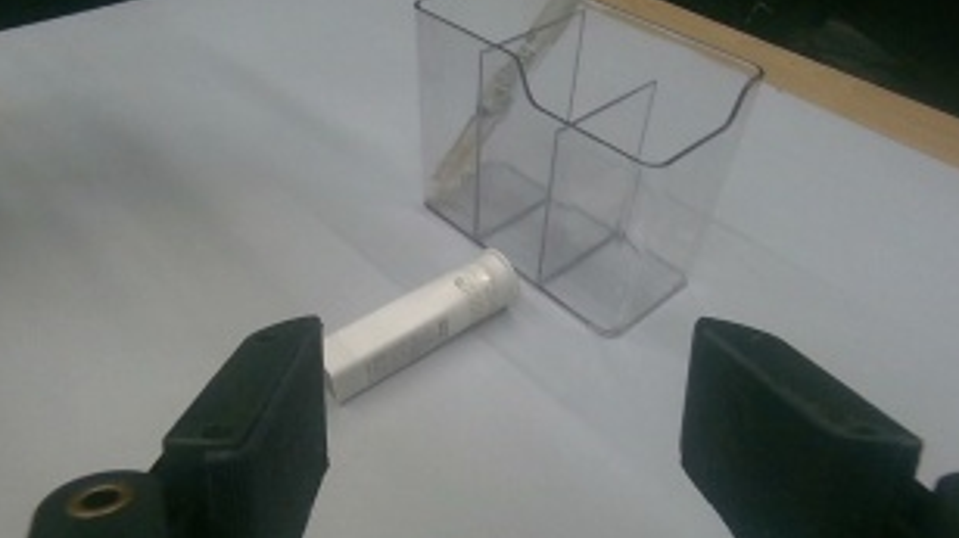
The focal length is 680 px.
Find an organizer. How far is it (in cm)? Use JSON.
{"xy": [614, 209], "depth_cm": 24.5}
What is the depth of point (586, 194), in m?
0.251
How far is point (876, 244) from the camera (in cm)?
32.7
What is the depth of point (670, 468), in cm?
24.3
